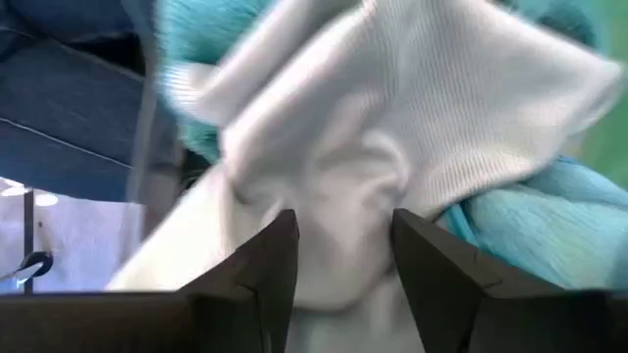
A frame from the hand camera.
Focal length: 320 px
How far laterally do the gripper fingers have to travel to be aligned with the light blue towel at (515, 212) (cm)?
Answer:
right by 6.1
